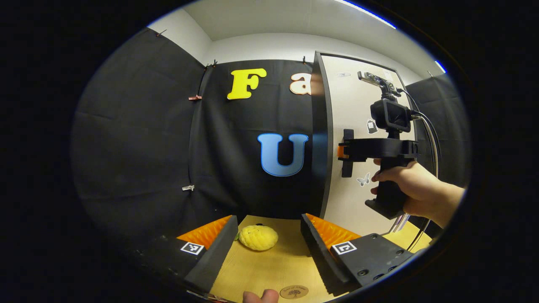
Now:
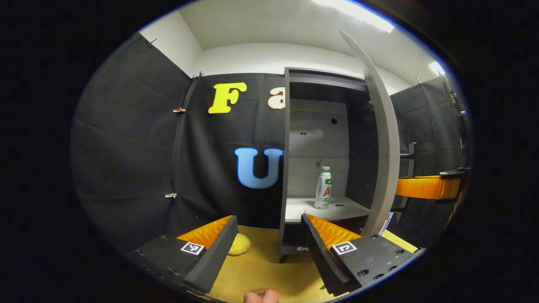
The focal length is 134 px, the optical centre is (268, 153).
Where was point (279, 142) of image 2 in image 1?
[304, 127]
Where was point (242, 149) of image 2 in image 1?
[265, 135]
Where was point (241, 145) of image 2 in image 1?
[264, 131]
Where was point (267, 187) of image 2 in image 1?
[292, 175]
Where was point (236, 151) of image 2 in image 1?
[260, 137]
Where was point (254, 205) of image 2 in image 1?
[279, 194]
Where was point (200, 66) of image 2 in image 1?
[213, 55]
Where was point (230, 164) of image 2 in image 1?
[253, 152]
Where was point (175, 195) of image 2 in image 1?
[193, 187]
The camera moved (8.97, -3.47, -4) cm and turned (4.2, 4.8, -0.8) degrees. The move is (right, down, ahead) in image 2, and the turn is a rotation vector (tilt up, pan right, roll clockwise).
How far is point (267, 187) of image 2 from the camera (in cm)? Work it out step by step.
Same point in image 1: (292, 175)
Lens distortion: too large to triangulate
Depth by eye ≈ 86.8 cm
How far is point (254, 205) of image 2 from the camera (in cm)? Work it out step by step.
Same point in image 1: (279, 194)
Lens distortion: too large to triangulate
Depth by eye ≈ 85.6 cm
